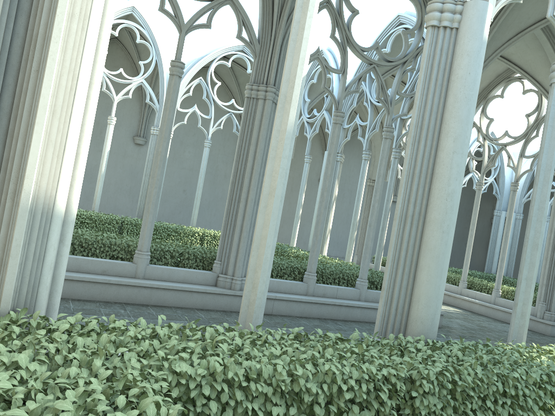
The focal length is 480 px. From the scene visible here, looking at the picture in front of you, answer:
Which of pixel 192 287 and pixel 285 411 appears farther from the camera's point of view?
pixel 192 287

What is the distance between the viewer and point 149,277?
8084 millimetres

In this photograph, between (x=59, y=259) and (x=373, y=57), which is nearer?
(x=59, y=259)

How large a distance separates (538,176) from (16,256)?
17.2 ft

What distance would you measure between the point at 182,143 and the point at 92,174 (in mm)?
3977

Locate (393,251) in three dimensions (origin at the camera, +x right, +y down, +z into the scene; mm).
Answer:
(1101, 408, 4550)

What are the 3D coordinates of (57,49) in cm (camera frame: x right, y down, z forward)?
(-133, -96, 291)

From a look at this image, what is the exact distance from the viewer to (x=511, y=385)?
3.71m

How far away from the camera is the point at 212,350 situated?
297 cm

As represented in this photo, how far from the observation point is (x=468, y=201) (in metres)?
28.8

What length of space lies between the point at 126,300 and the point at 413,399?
543cm

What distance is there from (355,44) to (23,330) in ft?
28.0

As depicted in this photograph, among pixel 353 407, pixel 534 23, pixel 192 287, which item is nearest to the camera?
pixel 353 407

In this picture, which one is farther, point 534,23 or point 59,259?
point 534,23

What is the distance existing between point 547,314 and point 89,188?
16593mm

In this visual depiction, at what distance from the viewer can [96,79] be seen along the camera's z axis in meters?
3.29

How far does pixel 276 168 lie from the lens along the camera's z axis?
3.92m

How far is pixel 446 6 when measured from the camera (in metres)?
4.53

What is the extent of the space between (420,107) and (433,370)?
2432mm

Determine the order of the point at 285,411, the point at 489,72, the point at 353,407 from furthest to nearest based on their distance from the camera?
the point at 489,72 > the point at 353,407 > the point at 285,411

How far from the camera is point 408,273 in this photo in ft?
14.8

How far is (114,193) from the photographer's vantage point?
19.9 metres

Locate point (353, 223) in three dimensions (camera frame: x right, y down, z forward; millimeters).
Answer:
(2136, 448, 13480)
